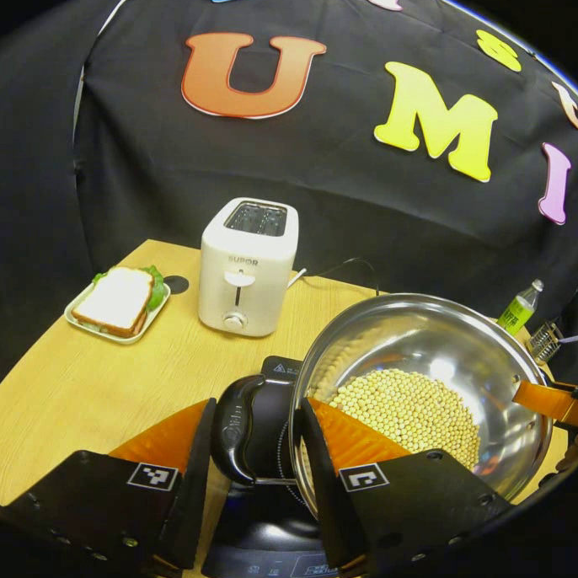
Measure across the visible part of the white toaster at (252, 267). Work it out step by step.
Physical span ≈ 10.8 cm
Edges: (201, 258), (291, 275)
Apparent span = √((291 − 201)² + (275 − 258)²) = 92 px
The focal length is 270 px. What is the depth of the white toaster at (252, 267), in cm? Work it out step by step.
Depth = focal length × physical span / apparent span = 270 × 10.8 / 92 = 31.7 cm
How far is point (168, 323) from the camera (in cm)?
35.4
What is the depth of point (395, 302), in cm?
21.0
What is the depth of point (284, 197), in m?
0.547
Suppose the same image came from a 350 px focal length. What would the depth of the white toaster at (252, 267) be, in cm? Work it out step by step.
Depth = focal length × physical span / apparent span = 350 × 10.8 / 92 = 41.1 cm
